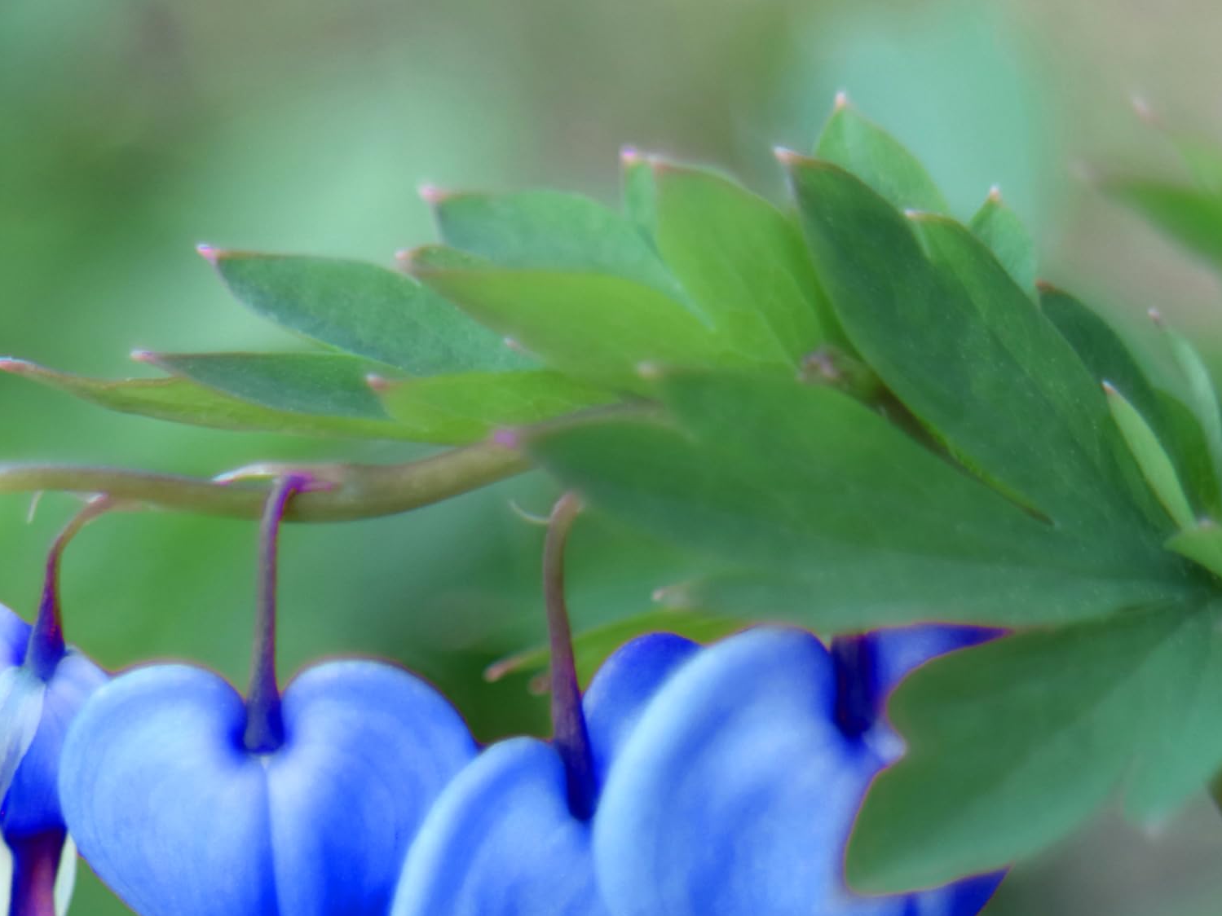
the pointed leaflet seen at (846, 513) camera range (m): 0.162
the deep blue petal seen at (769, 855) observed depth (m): 0.168
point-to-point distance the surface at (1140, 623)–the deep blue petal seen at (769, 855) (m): 0.023
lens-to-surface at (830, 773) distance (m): 0.168
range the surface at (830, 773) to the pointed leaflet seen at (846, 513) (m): 0.015
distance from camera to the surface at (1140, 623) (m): 0.167
